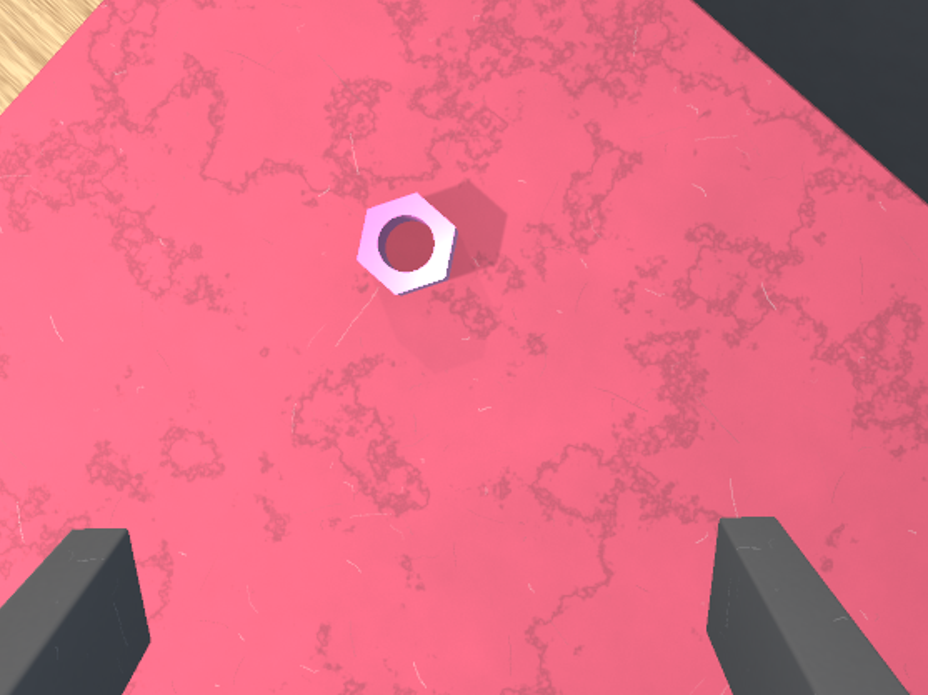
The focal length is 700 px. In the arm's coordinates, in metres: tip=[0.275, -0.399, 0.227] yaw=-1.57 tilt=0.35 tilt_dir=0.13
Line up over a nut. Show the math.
Nut: at (382, 230)
Going straight down, the gripper lands at: (479, 394)
Error right in the picture ≈ -0.040 m
Error up in the picture ≈ 0.073 m
Picture right, in the arm's axes = (cos(yaw), sin(yaw)) = (cos(-1.57), sin(-1.57)) = (0.001, -1.000)
Picture up, in the arm's axes = (-sin(yaw), cos(yaw)) = (1.000, 0.001)
Move = error right × picture right + error up × picture up = -0.040 × (0.001, -1.000) + 0.073 × (1.000, 0.001) = (0.073, 0.040) m
Goal = tip + move = (0.275, -0.399) + (0.073, 0.040) = (0.348, -0.359) m
Distance to move = √(0.073² + 0.040²) = 0.083 m
Lined up to begin with (within 0.02 m)? 0.083 ≥ 0.02, so no
